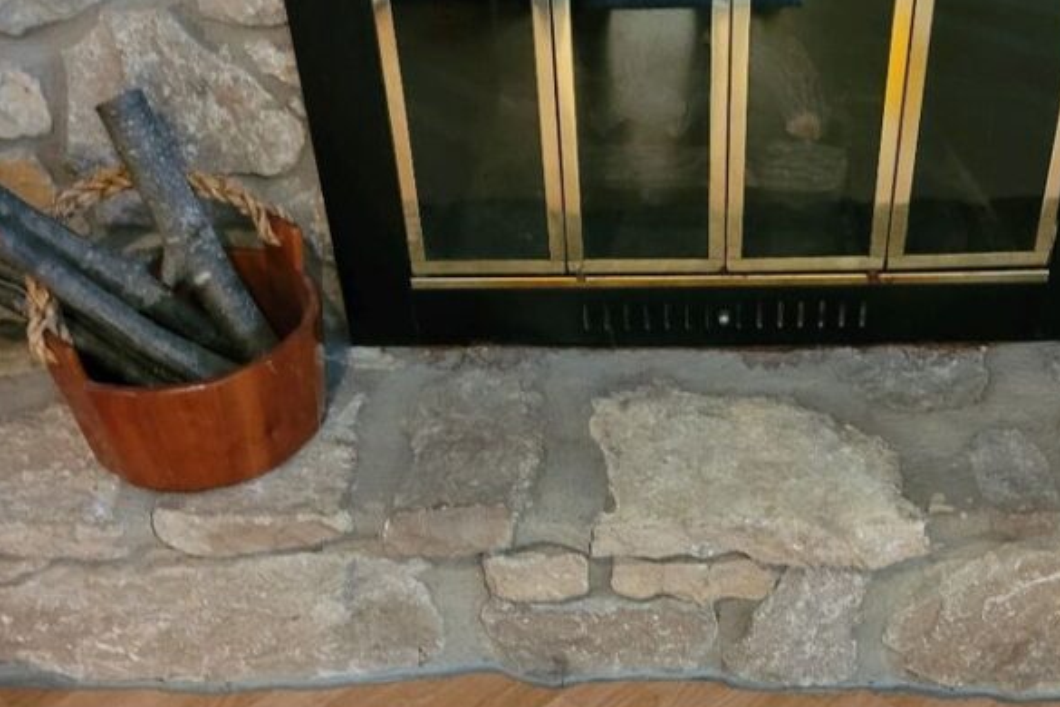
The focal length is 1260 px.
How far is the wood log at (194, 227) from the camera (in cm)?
137.7
